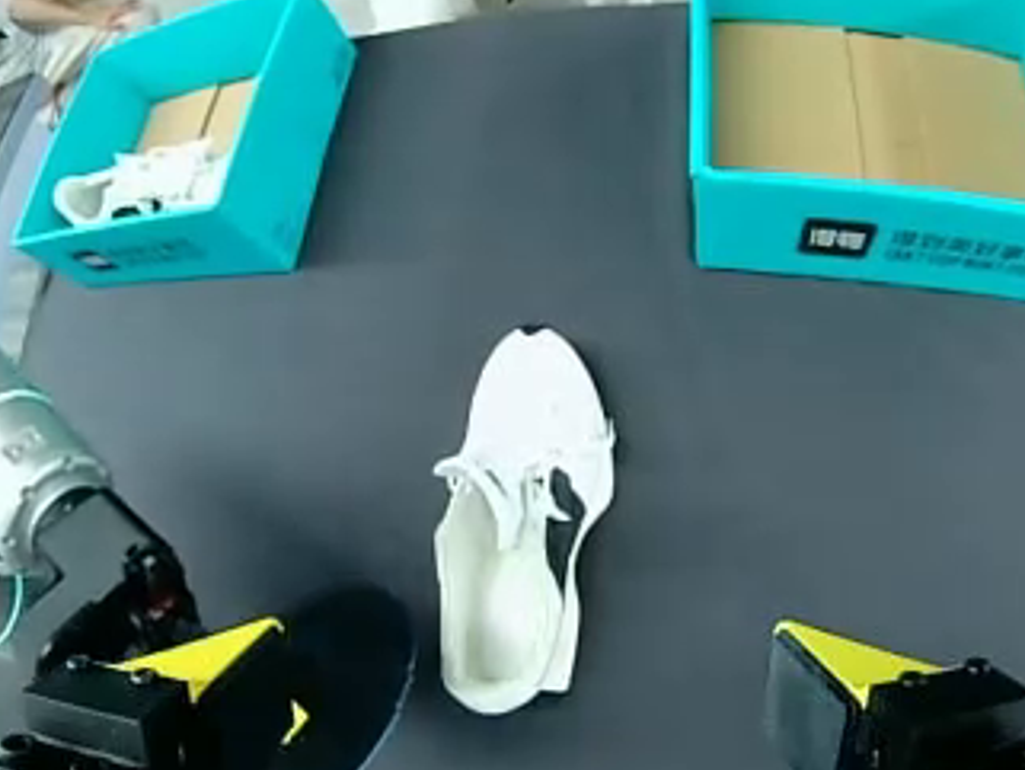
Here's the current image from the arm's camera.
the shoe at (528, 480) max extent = 10.9 inches
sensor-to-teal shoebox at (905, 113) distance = 21.1 inches
